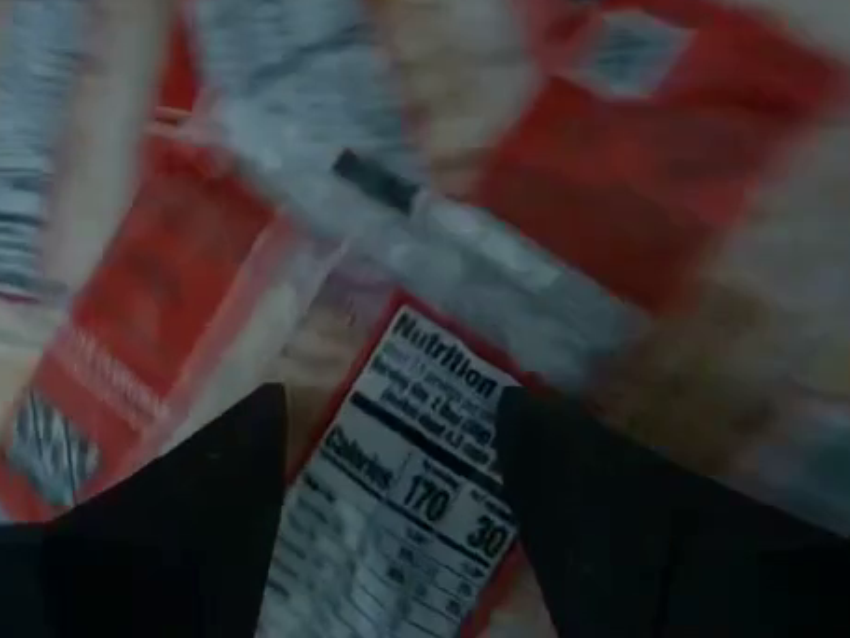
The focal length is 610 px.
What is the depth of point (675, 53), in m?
0.099
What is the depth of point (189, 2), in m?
0.137
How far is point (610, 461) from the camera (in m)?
0.073
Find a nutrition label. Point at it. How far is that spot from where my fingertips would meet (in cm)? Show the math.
Where the fingertips would meet: pixel (400, 414), depth ≈ 11.0 cm
Nutrition label: pixel (397, 528), depth ≈ 10.4 cm
Forward = object depth − fingertip depth = 10.4 − 11.0 = -0.6 cm
Right of the fingertips ≈ -0.1 cm
Down from the fingertips ≈ 1.9 cm
Straight-line distance = √(forward² + right² + down²) = √((-0.6)² + (-0.1)² + 1.9²) = 2.0 cm
